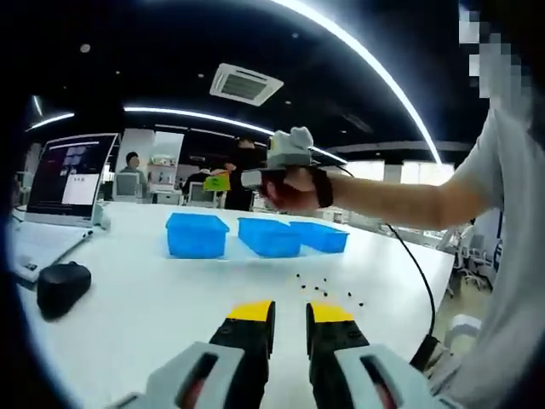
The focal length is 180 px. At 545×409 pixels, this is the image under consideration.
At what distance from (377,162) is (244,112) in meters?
3.672

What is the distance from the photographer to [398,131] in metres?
2.794

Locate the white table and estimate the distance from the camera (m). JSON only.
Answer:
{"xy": [153, 315], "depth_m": 0.120}

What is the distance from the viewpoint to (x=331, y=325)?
74 mm

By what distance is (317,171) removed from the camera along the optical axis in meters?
0.286

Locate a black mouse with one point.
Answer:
(62, 285)

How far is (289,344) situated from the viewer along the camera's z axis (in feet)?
0.430

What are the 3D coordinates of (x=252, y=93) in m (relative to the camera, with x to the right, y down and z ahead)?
(-0.506, -1.959, 2.224)

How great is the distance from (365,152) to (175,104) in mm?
4742

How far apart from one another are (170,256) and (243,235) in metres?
0.213

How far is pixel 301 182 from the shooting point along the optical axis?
28.4cm

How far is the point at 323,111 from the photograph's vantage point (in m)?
2.798

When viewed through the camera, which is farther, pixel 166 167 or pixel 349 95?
pixel 166 167

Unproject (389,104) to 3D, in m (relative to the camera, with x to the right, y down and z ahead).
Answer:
(1.661, -1.854, 2.056)

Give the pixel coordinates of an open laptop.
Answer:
(72,183)

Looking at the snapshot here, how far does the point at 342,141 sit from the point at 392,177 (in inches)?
66.69

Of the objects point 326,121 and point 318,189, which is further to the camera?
point 326,121

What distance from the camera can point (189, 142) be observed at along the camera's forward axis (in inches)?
169.78

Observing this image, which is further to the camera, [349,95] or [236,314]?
[349,95]

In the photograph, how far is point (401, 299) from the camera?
0.729 ft
